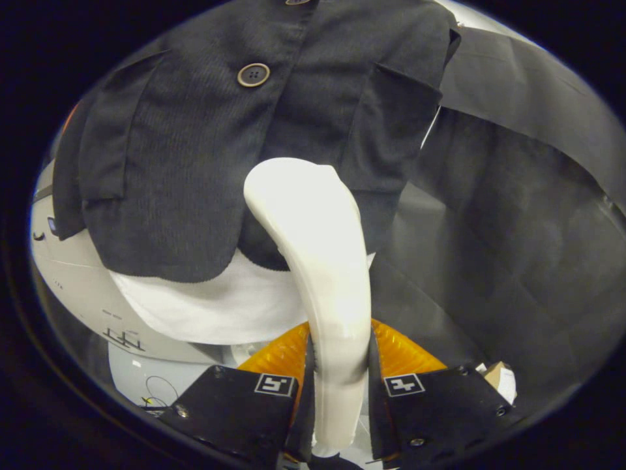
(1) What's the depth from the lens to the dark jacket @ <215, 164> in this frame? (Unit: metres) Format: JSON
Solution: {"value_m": 0.107}
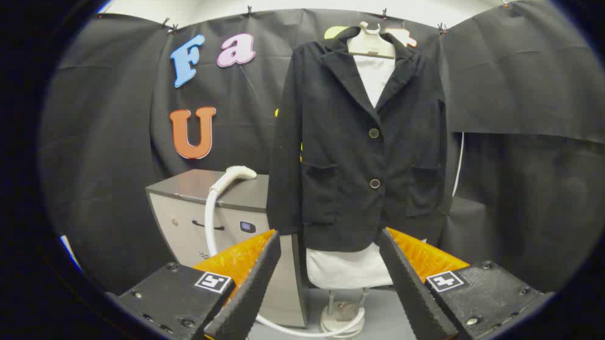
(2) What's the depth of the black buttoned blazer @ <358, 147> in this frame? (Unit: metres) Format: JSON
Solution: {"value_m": 0.405}
